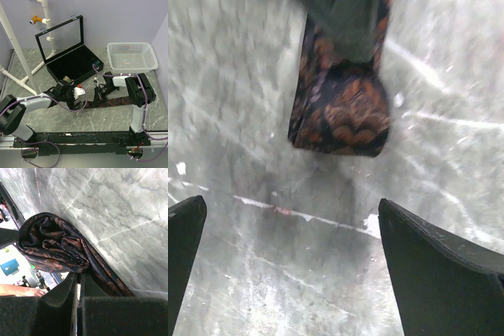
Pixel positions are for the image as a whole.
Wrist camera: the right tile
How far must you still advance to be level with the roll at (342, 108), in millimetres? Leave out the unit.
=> 35
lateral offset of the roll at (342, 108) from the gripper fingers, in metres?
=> right: 0.025
